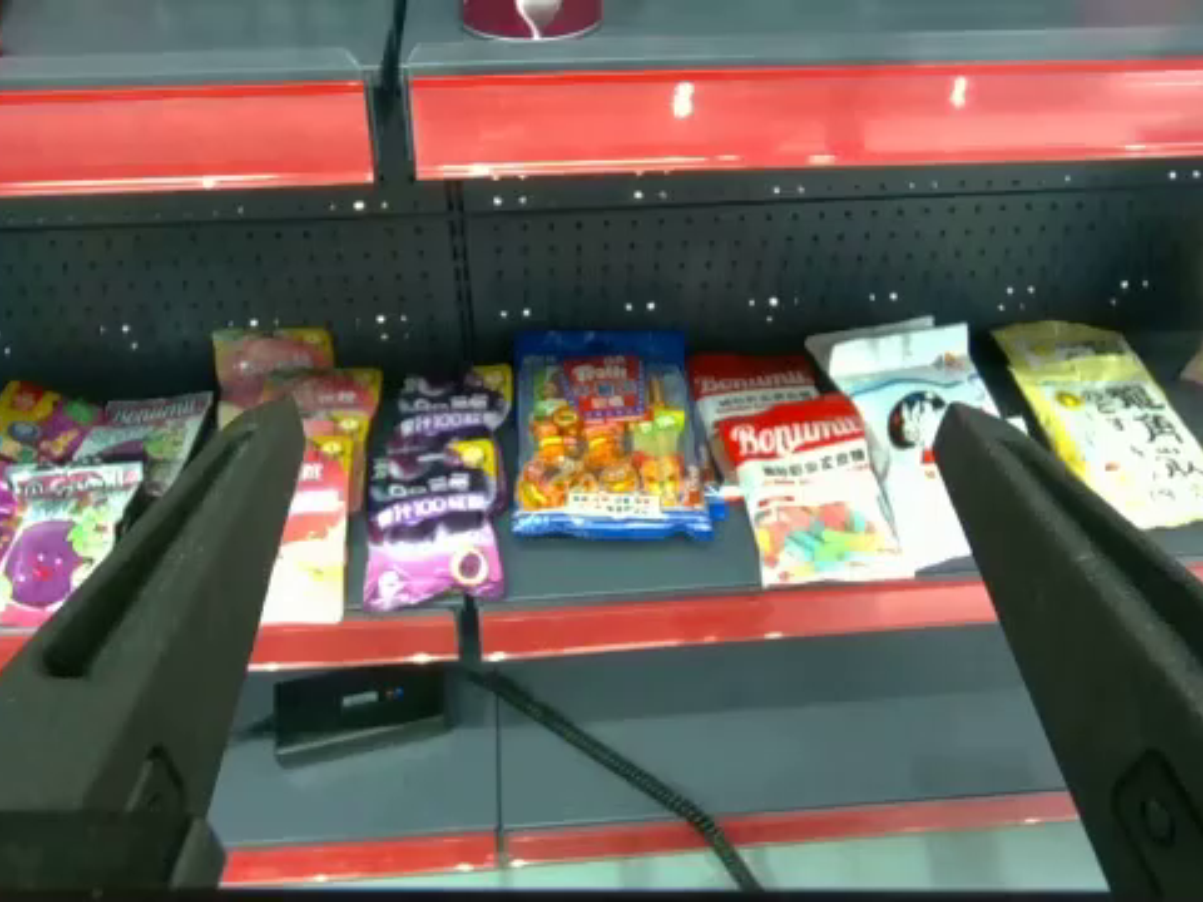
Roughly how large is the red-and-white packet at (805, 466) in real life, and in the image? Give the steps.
Physical size ≈ 15.7 cm
Edge pixels: (787, 404), (838, 580)
Size in the image = √((838 - 787)² + (580 - 404)²) = 183 px
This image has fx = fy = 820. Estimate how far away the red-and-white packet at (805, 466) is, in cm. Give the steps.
Depth = focal length × physical size / size in the image = 820 × 15.7 / 183 = 70.3 cm
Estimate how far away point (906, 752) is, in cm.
95.4
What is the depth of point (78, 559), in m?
0.632
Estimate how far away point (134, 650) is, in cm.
8.1
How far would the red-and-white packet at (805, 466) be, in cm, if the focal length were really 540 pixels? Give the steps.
Depth = focal length × physical size / size in the image = 540 × 15.7 / 183 = 46.3 cm
